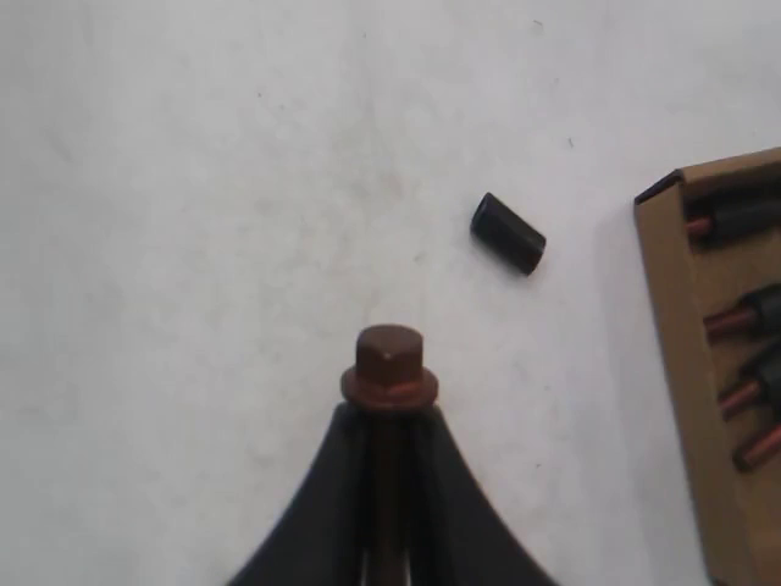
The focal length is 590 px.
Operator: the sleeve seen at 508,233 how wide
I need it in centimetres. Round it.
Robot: 2 centimetres
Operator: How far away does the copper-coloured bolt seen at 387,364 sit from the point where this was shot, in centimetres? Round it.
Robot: 10 centimetres
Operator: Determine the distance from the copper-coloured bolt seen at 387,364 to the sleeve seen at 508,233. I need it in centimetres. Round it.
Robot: 17 centimetres
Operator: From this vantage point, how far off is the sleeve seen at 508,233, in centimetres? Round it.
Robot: 26 centimetres
